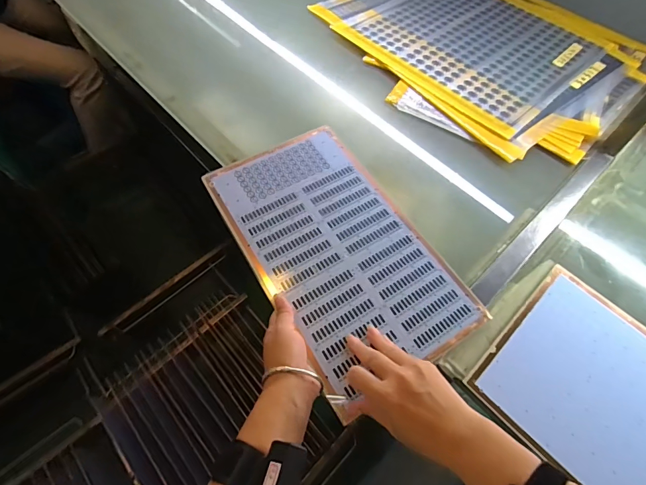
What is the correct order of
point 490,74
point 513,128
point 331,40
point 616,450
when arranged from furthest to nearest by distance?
point 331,40, point 490,74, point 513,128, point 616,450

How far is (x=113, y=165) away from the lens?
138.6 centimetres

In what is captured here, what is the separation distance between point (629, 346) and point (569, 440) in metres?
0.143

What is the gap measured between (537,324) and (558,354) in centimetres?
3.9

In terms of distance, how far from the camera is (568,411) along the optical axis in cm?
43.5

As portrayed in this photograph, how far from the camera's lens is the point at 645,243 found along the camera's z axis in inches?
22.75

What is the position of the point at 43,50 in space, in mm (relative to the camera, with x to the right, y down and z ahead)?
(-863, -596, 1194)

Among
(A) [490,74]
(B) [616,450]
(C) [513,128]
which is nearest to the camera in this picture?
(B) [616,450]

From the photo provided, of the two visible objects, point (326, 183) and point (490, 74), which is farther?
point (490, 74)

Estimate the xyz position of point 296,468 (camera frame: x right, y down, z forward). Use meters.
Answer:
(-0.021, 0.186, 0.331)

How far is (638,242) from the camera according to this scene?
58.0 cm

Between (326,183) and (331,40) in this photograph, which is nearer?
(326,183)

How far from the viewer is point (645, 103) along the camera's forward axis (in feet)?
1.761

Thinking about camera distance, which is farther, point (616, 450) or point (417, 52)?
point (417, 52)

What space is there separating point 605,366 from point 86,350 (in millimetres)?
1054

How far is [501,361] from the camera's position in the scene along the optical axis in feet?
1.516

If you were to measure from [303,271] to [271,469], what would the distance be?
0.234 m

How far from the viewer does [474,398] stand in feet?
1.458

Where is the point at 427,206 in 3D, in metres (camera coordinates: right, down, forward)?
(0.170, -0.060, 0.615)

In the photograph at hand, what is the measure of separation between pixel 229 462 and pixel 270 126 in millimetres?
530

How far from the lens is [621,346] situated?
46.3 centimetres

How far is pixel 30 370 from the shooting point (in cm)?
90.9

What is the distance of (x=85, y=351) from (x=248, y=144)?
69.7 cm
